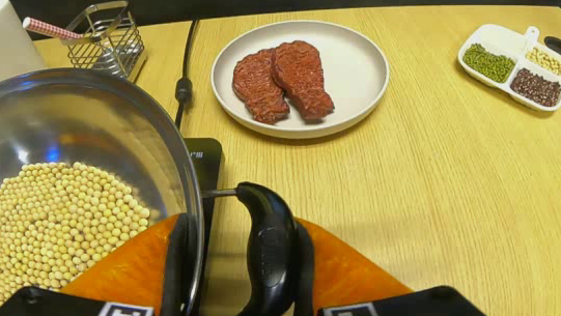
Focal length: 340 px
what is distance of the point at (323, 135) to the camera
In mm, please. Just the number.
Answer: 323
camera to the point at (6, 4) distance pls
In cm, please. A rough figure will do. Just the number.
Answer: 26
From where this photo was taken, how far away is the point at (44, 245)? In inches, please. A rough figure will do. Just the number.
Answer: 7
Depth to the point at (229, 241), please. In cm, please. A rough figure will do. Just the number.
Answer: 27
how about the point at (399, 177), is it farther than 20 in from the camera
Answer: no
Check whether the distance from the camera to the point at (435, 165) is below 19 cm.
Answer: no
